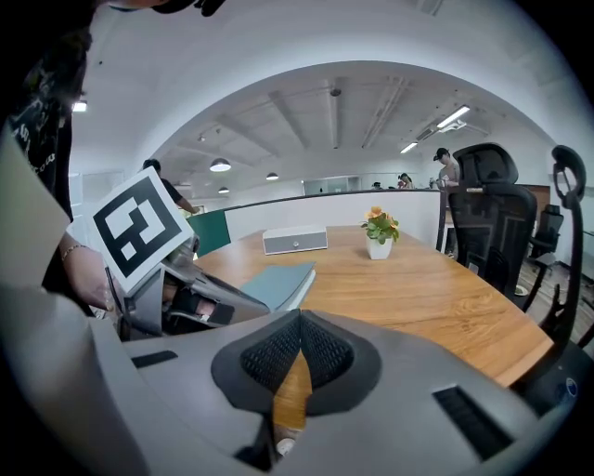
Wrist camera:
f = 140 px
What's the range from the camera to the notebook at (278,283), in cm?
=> I'd estimate 32.0 centimetres.
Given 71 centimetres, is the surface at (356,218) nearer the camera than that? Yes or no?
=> No
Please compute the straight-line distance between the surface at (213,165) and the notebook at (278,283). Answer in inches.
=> I'd say 150.8 inches.
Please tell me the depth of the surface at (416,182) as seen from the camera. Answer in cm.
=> Close to 433.9 centimetres.
